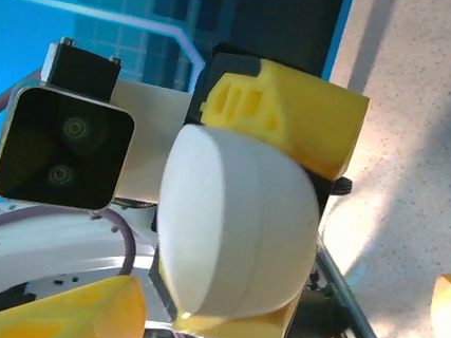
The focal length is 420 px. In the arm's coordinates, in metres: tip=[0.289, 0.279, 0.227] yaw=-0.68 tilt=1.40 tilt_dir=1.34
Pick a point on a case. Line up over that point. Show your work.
Case: pixel (238, 233)
Going straight down, the gripper lands at: (287, 296)
Offset right in the image ≈ 0.016 m (measured parallel to the ground, though from here the point appears left of the landing spot)
Offset up in the image ≈ 0.005 m
Image right, in the arm's axes = (cos(yaw), sin(yaw)) = (cos(-0.68), sin(-0.68)) = (0.778, -0.629)
Image up, in the arm's axes = (-sin(yaw), cos(yaw)) = (0.629, 0.778)
Move = offset right × image right + offset up × image up = 0.016 × (0.778, -0.629) + 0.005 × (0.629, 0.778) = (0.016, -0.006) m
New position = tip + move = (0.289, 0.279) + (0.016, -0.006) = (0.305, 0.273) m
Distance to move = √(0.016² + (-0.006)²) = 0.017 m
Lined up to begin with (within 0.02 m)? 0.017 < 0.02, so yes
